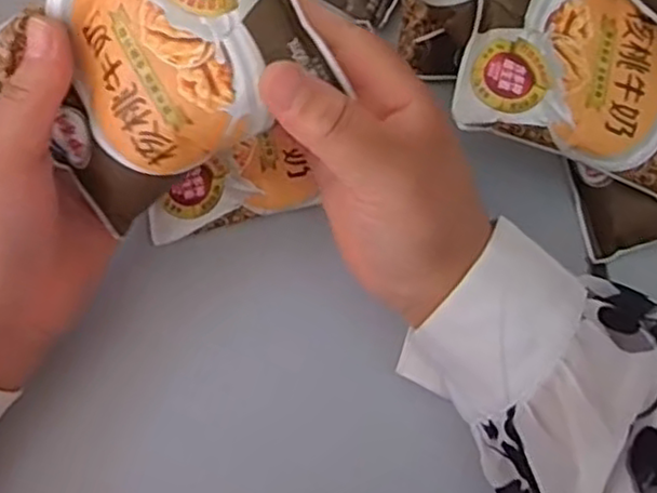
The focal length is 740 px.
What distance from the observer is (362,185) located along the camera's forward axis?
0.269m

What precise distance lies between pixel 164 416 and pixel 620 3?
0.305 metres

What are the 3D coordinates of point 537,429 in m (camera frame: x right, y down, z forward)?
(0.082, 0.071, 0.298)

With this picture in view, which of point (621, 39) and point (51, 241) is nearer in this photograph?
point (51, 241)

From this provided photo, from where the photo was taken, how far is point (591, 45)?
346 mm

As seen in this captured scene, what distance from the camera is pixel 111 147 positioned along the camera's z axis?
29.3cm

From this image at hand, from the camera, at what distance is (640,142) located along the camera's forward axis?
1.127 feet

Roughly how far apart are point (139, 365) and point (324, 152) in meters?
0.179

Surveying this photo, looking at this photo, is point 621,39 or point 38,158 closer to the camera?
point 38,158

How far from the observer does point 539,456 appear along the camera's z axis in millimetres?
299

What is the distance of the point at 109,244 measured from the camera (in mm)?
326

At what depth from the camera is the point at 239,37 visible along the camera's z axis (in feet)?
0.870

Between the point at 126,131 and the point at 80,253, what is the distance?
2.41 inches

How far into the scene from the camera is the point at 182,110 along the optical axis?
275 millimetres

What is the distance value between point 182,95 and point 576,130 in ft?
0.596

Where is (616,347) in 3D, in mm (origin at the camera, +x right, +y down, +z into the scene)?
(113, 39, 295)

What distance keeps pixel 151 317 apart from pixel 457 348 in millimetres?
164

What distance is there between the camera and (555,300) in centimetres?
29.8

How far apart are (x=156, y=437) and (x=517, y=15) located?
0.273m

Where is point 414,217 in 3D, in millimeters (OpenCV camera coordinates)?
(32, -12, 273)
